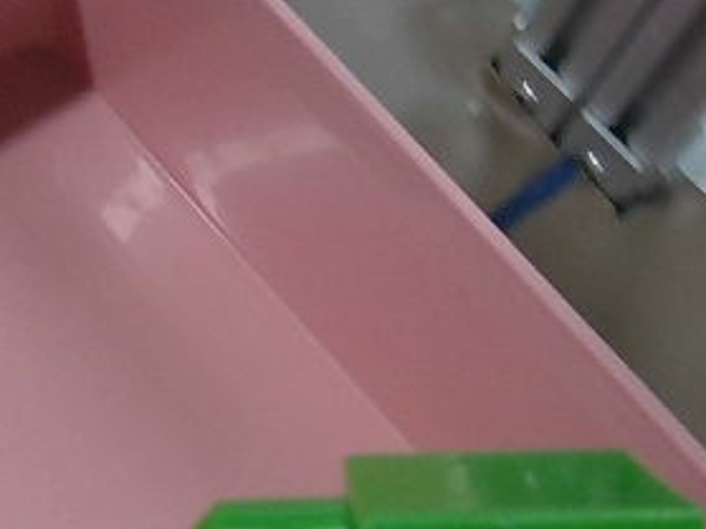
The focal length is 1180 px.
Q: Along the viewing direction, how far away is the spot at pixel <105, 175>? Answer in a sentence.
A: I'd say 35.7 cm.
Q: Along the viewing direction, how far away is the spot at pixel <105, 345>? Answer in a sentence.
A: It's about 33.4 cm away.
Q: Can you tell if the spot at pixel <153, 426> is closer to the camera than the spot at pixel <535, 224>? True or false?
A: true
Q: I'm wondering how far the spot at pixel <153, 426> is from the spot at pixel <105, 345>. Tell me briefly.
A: Around 2.8 cm, point to point.
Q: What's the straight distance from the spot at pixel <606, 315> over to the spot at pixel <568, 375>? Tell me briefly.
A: About 11.5 cm.
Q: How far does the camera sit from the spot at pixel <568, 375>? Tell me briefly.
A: Maybe 26.5 cm.
